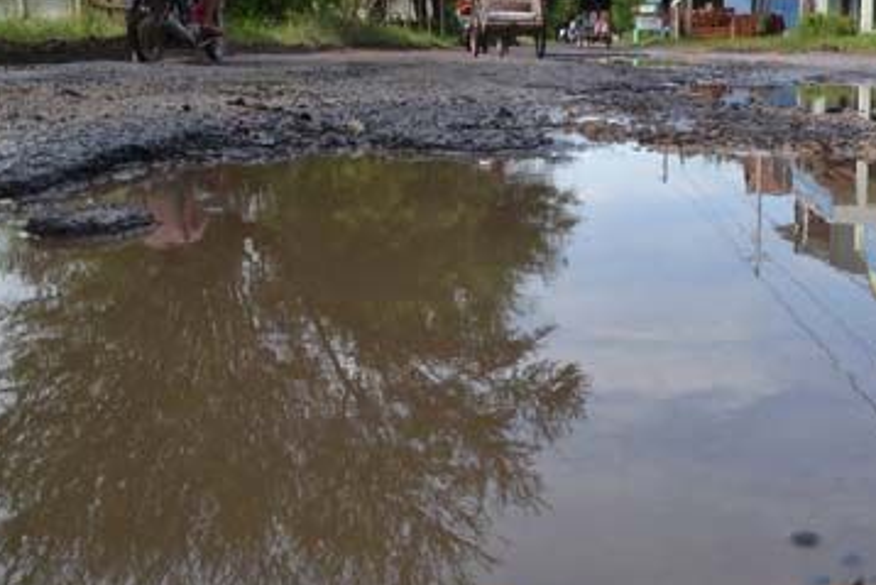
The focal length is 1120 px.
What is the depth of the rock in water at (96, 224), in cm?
260.9
